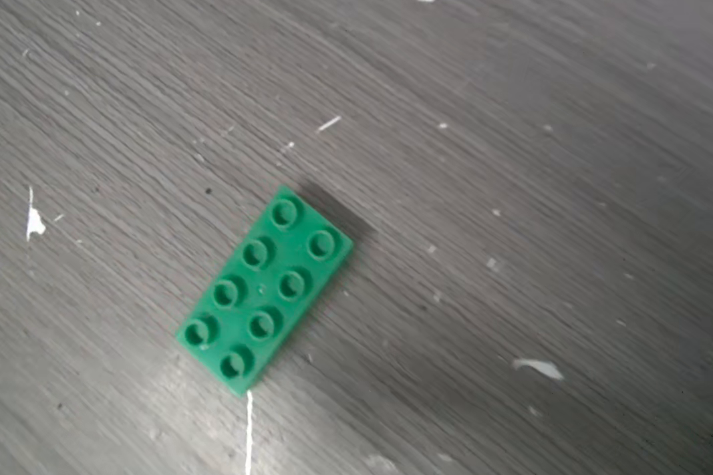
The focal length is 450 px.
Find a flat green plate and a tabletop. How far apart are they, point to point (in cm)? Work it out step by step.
Flat green plate: pixel (264, 287), depth ~ 15.0 cm
Tabletop: pixel (597, 75), depth ~ 15.6 cm
Difference across the image ~ 13.4 cm
Depth difference = 15.6 - 15.0 = 0.6 cm
Straight-line distance = sqrt(difference across the image**2 + depth difference**2) = sqrt(13.4**2 + 0.6**2) = 13.4 cm
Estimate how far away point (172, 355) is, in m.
0.17
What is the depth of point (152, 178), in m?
0.18
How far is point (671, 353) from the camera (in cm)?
14.8
